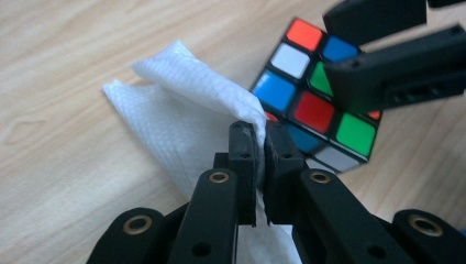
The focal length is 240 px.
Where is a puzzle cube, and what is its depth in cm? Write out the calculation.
Location: (332, 134)
Opposite edges: (263, 71), (376, 128)
Apparent size = sqrt((376 - 263)**2 + (128 - 71)**2) = 127 px
Real size ~ 5.3 cm
Depth = focal length * real size / apparent size = 240 * 5.3 / 127 = 10.0 cm
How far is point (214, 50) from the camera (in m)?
0.172
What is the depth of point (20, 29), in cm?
15.8
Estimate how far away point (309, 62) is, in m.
0.105
